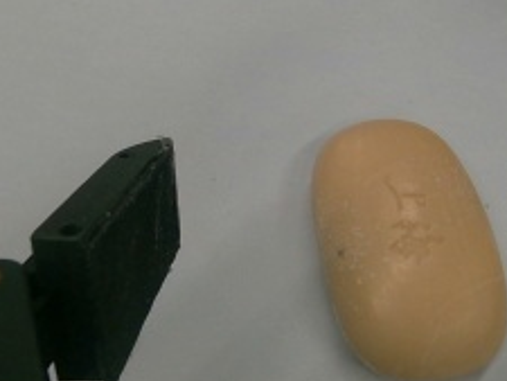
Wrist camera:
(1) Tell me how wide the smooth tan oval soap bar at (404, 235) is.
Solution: 55 millimeters.
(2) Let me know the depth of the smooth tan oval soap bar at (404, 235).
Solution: 153 millimeters.
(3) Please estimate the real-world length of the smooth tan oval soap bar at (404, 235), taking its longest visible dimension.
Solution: 88 millimeters.
